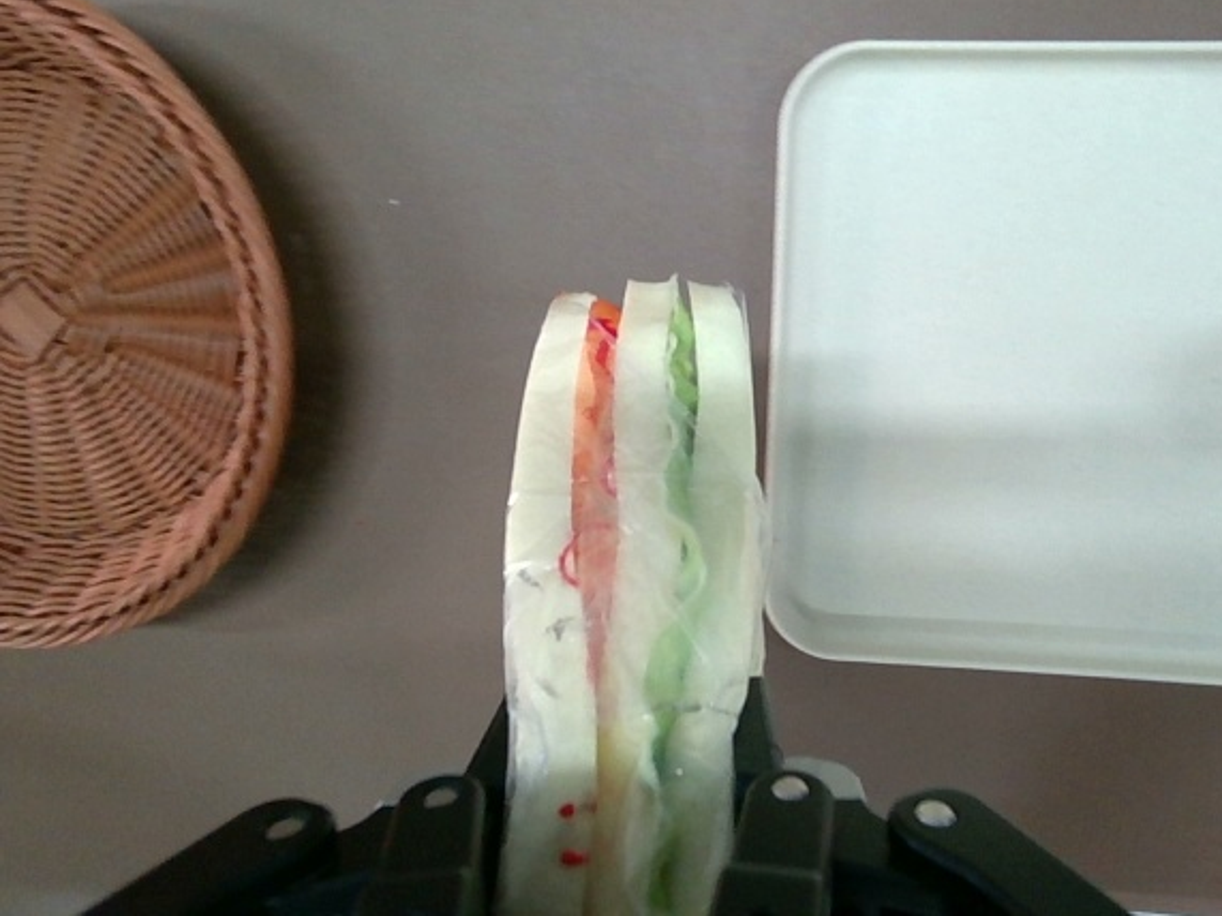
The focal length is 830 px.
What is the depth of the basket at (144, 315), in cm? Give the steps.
True span: about 23.5 cm
Edge pixels: (145, 46), (145, 619)
Span in the image = 619 - 46 = 573 px
Depth = focal length * true span / span in the image = 830 * 23.5 / 573 = 34.0 cm
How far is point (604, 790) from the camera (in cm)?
11.4
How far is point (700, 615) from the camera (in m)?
0.126
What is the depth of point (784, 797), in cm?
10.0
